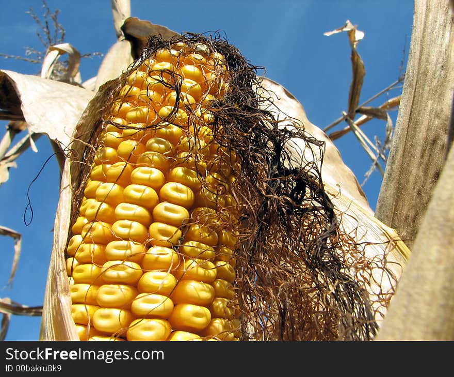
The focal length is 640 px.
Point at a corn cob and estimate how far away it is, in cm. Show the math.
Pixel: (159, 210)
Endpoints: (144, 339), (177, 43)
Size in the image = √((177 − 144)² + (339 − 43)²) = 298 px
Real size ≈ 9.0 cm
Depth = focal length × real size / size in the image = 640 × 9.0 / 298 = 19.3 cm
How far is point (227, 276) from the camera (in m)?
0.19
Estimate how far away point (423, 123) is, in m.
0.22
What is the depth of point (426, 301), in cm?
12.3
